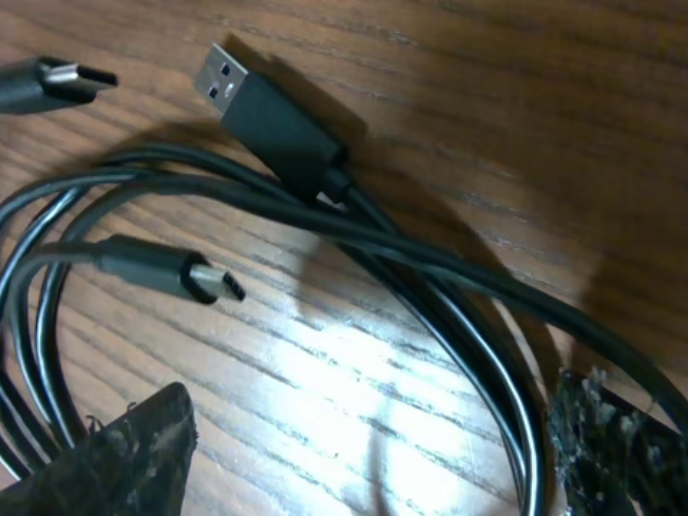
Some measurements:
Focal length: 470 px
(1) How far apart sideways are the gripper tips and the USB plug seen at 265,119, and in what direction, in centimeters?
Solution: 2.2 centimeters left
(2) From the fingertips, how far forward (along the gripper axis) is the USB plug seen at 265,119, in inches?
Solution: Around 1.5 inches
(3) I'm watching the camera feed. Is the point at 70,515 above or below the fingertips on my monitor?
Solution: Below
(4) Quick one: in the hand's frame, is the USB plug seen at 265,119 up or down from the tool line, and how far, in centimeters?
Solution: 5.5 centimeters up
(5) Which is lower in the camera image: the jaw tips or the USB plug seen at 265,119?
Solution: The jaw tips
